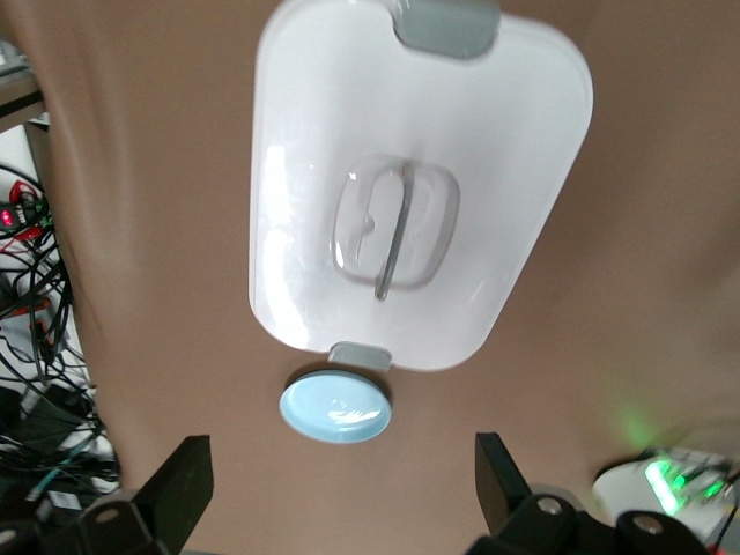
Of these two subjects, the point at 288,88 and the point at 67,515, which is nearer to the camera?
the point at 288,88

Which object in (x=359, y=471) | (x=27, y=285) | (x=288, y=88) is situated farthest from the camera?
(x=359, y=471)

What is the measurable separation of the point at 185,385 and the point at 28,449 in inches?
16.79

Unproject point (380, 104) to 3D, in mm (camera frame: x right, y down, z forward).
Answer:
(6, -123, 314)

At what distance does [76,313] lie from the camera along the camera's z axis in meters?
0.681

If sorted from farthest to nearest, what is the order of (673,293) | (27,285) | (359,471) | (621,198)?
1. (359,471)
2. (27,285)
3. (673,293)
4. (621,198)

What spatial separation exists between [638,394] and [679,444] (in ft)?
0.589

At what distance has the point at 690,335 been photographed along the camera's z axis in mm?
633

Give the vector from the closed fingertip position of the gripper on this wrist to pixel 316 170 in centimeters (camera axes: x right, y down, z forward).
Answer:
(-3.3, -14.4, 18.4)

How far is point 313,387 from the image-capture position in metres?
0.739

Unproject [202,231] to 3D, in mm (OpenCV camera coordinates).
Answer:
(-218, -61, 574)

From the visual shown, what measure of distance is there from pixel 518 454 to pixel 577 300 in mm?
385

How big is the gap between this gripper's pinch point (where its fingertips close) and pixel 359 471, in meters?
0.818

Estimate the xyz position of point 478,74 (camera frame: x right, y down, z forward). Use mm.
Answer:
(70, -137, 297)

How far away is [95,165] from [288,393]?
439mm

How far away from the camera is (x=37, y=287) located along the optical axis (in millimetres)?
647

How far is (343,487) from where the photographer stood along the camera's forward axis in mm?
953

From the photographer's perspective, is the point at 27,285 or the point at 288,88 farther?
the point at 27,285

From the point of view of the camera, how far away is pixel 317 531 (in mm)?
1096

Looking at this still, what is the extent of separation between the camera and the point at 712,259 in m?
0.555

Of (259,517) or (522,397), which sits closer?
(522,397)

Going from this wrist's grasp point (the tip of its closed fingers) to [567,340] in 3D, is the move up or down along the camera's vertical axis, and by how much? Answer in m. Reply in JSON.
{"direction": "down", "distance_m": 0.030}

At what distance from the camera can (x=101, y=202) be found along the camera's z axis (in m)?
0.555

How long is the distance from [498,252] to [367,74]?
0.181 m

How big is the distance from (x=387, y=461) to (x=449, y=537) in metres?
0.358

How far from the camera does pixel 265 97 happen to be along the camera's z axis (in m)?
0.315

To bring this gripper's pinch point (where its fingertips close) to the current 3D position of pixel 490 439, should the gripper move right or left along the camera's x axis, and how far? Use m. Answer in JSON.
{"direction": "right", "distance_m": 0.047}
